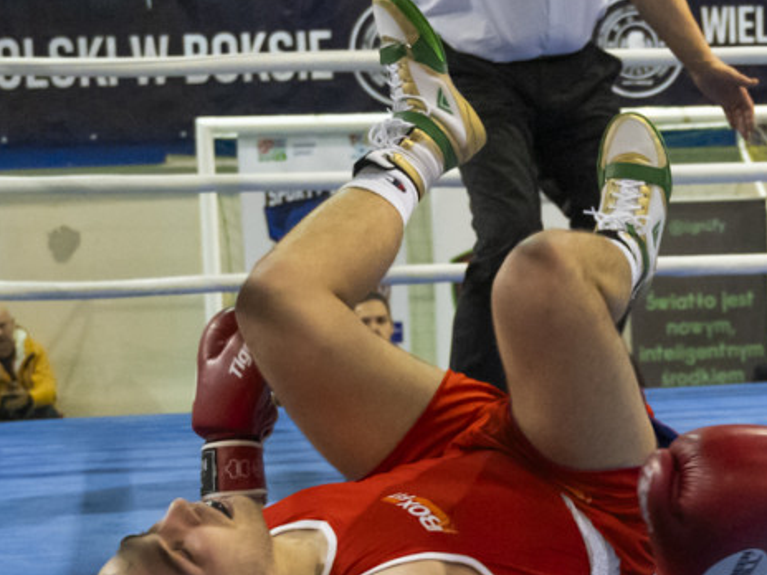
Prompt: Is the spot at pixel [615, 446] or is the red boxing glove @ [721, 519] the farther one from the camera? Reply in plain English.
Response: Of the pair the spot at pixel [615, 446] and the red boxing glove @ [721, 519], the one farther out is the spot at pixel [615, 446].

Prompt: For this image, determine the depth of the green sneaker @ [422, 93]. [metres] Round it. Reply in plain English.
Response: In this image, the depth of the green sneaker @ [422, 93] is roughly 3.7 m.

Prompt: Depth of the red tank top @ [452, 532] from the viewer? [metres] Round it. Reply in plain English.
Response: From the lens, the red tank top @ [452, 532] is about 3.2 m away.

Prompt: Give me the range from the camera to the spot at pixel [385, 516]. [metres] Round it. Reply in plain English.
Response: The range from the camera to the spot at pixel [385, 516] is 3.2 m.

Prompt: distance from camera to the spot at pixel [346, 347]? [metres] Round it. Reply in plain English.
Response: The spot at pixel [346, 347] appears at a camera distance of 3.3 m.

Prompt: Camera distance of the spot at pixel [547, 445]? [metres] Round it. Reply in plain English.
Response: The camera sees the spot at pixel [547, 445] at a depth of 3.3 m.

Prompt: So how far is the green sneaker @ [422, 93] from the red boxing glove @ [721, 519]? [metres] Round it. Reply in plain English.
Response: A straight line from the green sneaker @ [422, 93] to the red boxing glove @ [721, 519] would be 1.2 m long.

